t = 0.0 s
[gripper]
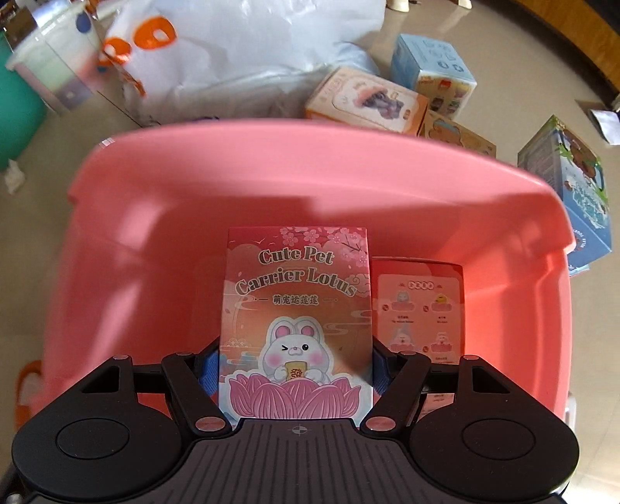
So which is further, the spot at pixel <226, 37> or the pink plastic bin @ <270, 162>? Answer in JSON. {"result": "spot at pixel <226, 37>"}
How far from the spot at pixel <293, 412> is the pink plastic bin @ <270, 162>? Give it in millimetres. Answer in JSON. {"result_mm": 116}
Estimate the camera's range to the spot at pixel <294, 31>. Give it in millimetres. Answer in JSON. {"result_mm": 185}
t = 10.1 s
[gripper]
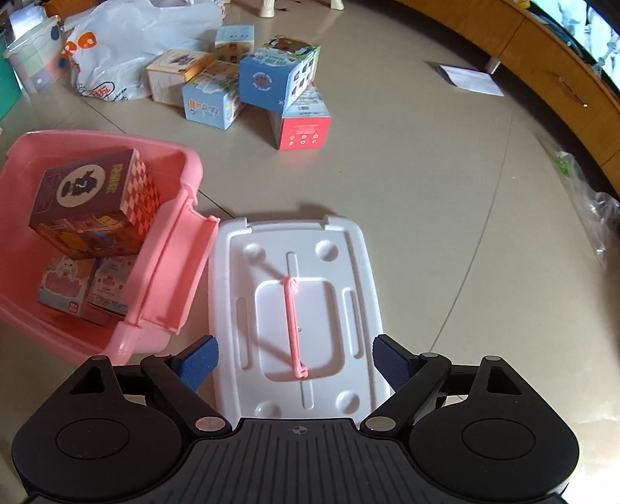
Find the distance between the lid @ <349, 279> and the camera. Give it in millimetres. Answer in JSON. {"result_mm": 341}
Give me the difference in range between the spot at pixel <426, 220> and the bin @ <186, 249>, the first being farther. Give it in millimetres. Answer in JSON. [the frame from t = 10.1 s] {"result_mm": 203}
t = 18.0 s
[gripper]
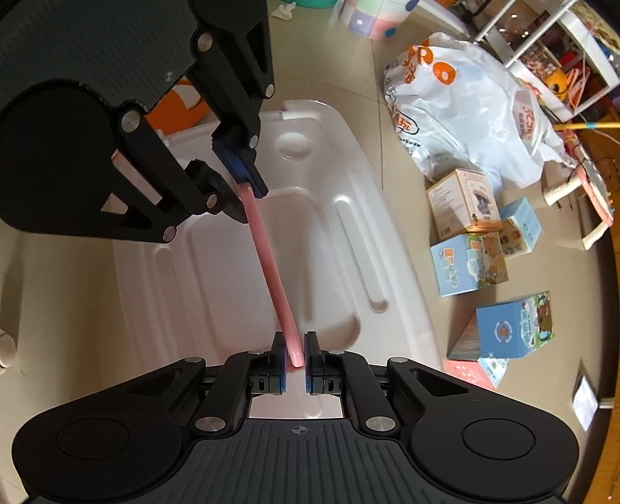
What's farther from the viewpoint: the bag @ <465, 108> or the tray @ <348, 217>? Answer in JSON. {"result": "bag"}
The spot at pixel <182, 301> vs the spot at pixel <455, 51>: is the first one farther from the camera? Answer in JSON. {"result": false}
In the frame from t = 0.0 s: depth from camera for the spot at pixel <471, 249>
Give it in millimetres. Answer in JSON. {"result_mm": 177}
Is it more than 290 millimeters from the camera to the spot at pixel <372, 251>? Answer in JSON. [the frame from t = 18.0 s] {"result": false}
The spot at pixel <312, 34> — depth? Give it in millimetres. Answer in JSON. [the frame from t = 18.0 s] {"result_mm": 483}
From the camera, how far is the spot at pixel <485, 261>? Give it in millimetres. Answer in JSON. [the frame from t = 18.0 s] {"result_mm": 353}
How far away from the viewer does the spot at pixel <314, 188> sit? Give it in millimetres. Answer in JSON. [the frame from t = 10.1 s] {"result_mm": 401}
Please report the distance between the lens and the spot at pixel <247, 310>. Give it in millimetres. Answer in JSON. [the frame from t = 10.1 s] {"result_mm": 314}
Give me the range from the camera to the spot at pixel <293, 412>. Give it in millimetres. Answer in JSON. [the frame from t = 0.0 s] {"result_mm": 100}
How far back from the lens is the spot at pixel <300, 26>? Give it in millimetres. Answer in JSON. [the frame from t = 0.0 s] {"result_mm": 182}
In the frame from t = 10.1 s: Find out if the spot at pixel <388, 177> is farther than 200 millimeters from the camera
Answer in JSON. {"result": true}
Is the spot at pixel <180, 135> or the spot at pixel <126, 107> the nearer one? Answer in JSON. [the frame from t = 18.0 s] {"result": "spot at pixel <126, 107>"}
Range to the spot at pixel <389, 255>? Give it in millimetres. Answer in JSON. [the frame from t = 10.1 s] {"result_mm": 381}
